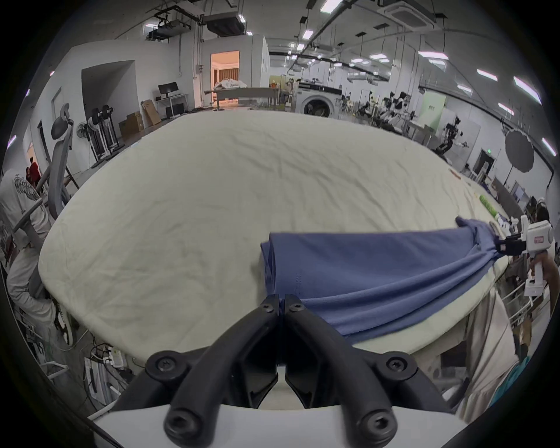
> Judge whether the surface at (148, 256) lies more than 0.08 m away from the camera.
Yes.
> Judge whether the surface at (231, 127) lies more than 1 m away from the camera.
No.
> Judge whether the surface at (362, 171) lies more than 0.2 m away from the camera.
Yes.
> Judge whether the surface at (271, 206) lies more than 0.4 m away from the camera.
No.
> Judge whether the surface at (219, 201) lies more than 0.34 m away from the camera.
No.
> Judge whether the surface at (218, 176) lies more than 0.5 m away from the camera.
No.
